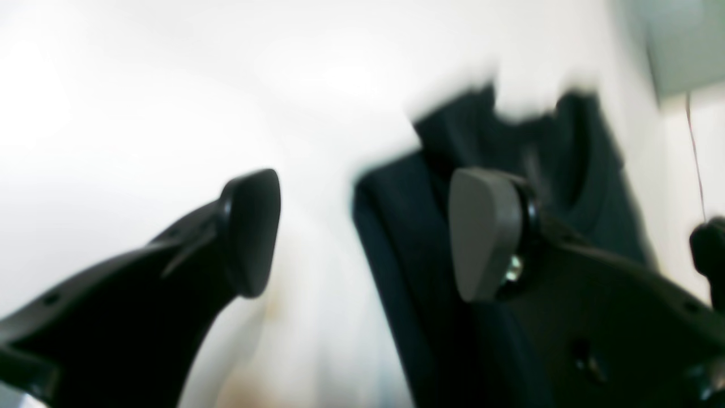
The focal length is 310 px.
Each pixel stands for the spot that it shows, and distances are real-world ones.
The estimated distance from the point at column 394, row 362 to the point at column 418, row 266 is 65 mm.
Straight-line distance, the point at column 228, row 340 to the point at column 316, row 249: 69 mm.
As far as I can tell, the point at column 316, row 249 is 195 mm from the camera.
